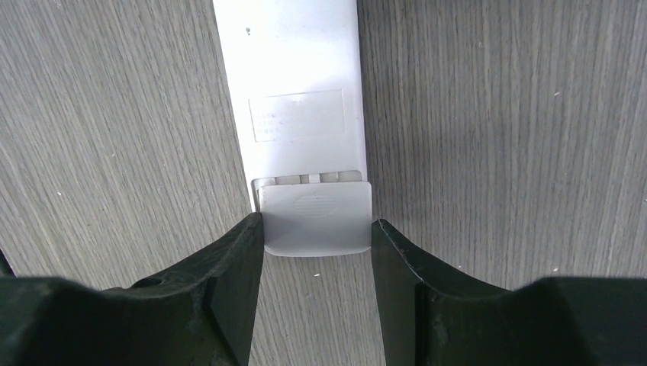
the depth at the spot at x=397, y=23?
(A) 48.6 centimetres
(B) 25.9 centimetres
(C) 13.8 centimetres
C
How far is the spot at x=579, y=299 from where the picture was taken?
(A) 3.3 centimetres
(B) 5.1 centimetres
A
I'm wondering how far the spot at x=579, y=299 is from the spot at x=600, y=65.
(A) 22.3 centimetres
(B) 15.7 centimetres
B
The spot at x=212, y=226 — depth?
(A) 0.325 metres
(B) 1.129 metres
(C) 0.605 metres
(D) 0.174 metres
D
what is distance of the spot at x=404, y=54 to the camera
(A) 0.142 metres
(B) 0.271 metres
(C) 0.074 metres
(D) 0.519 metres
A
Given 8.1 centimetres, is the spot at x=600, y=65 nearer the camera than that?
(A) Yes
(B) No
B
